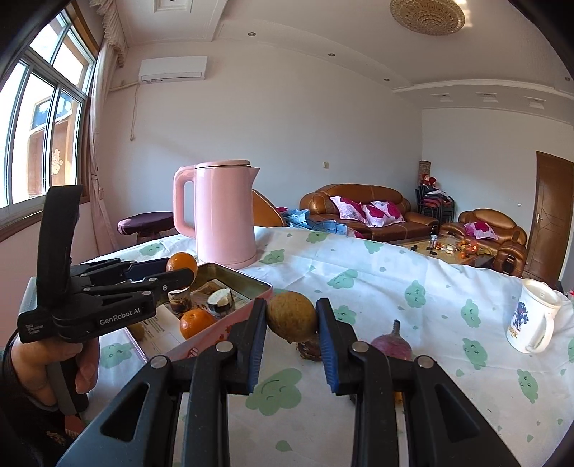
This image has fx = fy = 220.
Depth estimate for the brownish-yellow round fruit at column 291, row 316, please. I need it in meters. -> 0.11 meters
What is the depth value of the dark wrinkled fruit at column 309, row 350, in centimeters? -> 22 centimeters
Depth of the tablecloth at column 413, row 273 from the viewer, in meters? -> 0.38 meters
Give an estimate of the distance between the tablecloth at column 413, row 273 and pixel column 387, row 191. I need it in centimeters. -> 326 centimeters
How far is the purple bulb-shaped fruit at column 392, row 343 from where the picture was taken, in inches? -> 8 inches
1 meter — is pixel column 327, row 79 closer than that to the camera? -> no
